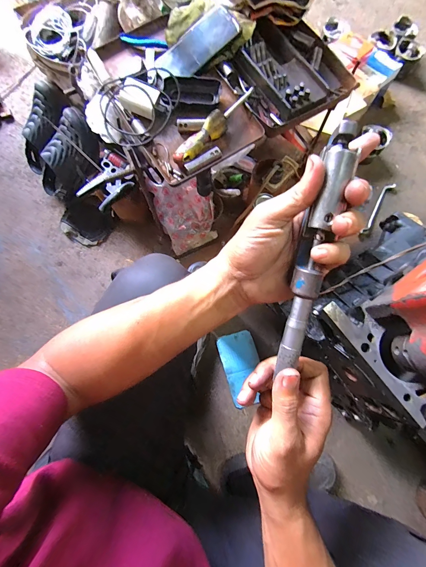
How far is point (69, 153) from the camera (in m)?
0.693
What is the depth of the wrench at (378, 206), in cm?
86.4
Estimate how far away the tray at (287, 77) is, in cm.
51.9
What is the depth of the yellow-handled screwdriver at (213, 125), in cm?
48.4
